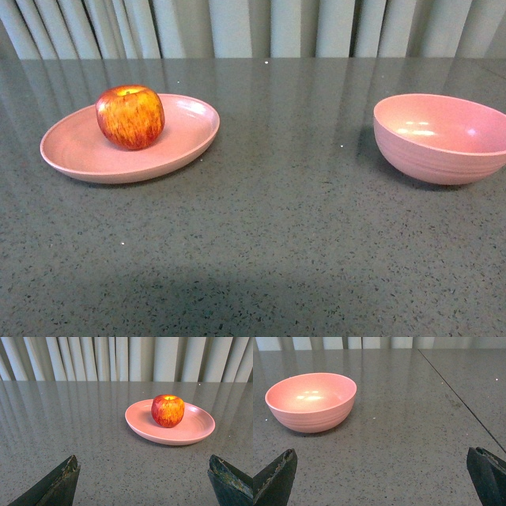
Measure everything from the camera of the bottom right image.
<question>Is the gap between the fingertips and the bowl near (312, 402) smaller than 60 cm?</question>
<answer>yes</answer>
